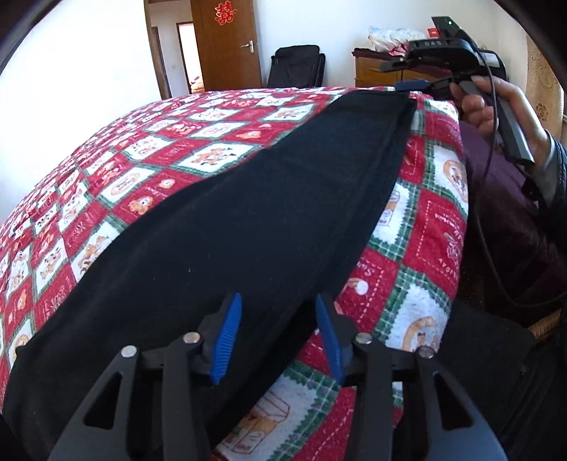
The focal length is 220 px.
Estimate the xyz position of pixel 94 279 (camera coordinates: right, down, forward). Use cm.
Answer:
(-14.2, 2.9, 12.4)

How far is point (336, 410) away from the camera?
0.094 metres

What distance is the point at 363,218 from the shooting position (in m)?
0.163

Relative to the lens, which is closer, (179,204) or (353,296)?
(353,296)

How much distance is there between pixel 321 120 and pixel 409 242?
0.671ft

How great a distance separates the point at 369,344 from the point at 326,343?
21mm

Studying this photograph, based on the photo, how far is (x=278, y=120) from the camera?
338 mm

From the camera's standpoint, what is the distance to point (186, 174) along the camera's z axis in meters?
0.235

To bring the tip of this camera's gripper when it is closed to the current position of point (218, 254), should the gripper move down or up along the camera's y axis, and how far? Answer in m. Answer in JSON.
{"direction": "up", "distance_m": 0.027}

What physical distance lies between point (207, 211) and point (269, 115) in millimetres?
306

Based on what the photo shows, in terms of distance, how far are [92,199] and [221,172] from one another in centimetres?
24.6

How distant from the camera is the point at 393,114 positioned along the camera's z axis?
0.238m

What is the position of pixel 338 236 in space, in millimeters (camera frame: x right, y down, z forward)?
(44, -4, 150)

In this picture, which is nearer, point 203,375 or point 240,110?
point 203,375

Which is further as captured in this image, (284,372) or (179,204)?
(179,204)

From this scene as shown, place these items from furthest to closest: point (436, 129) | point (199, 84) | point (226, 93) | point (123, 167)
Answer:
point (199, 84)
point (226, 93)
point (123, 167)
point (436, 129)

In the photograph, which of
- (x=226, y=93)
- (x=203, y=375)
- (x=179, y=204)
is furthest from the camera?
(x=226, y=93)

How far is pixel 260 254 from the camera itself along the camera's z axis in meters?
0.142

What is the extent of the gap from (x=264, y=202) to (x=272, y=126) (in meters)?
0.219

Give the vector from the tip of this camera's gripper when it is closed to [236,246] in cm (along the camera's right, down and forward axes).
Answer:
(-2.7, -3.2, 1.5)

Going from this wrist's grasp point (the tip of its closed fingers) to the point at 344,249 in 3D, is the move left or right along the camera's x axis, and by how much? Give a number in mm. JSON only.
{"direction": "right", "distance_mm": 48}

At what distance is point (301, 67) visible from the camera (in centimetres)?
160.0

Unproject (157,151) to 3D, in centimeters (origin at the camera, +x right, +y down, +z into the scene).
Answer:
(-21.5, -16.4, 32.3)

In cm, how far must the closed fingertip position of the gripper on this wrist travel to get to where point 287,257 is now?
2.8

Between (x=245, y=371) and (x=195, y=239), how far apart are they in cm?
9.4

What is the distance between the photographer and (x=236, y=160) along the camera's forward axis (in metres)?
0.244

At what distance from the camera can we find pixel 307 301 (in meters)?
0.124
